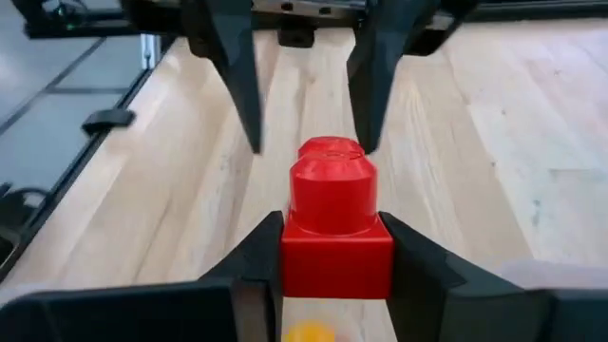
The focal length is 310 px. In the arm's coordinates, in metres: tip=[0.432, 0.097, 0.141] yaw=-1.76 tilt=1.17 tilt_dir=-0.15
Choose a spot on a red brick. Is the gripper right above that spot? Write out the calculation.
Red brick: pixel (334, 223)
Going straight down, the gripper lands at: (334, 224)
Offset right in the picture ≈ 0.000 m
Offset up in the picture ≈ -0.015 m
Picture right, in the arm's axes = (cos(yaw), sin(yaw)) = (cos(-1.76), sin(-1.76)) = (-0.188, -0.982)
Picture up, in the arm's axes = (-sin(yaw), cos(yaw)) = (0.982, -0.188)
Move = offset right × picture right + offset up × picture up = 0.000 × (-0.188, -0.982) + (-0.015) × (0.982, -0.188) = (-0.015, 0.003) m
Goal = tip + move = (0.432, 0.097) + (-0.015, 0.003) = (0.417, 0.100) m
Distance to move = √((-0.015)² + 0.003²) = 0.015 m
Lined up (within 0.02 m)? 0.015 < 0.02, so yes
